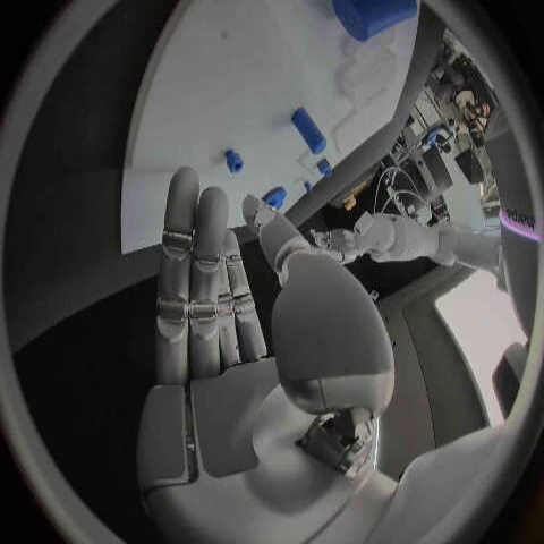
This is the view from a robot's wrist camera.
In terms of distance to the camera, which is greater: point (144, 275) or point (359, 121)? Return JSON.
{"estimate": "point (144, 275)"}
In terms of distance to the camera, which is greater: point (138, 197) or point (315, 188)? Return JSON.
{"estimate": "point (315, 188)"}
In terms of distance to the camera, which is greater: point (283, 189) or point (360, 269)? Return JSON.
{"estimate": "point (360, 269)"}
Say the depth of point (239, 109). Report lengths in inches. Return JSON.
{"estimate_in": 3.6}
Now find how far point (138, 197) is from point (359, 121). Report lengths in inches. Return JSON.
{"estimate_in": 12.3}
How far are point (315, 188) and point (144, 275) from each other? Report lengths in inches. Return JSON.
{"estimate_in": 18.2}
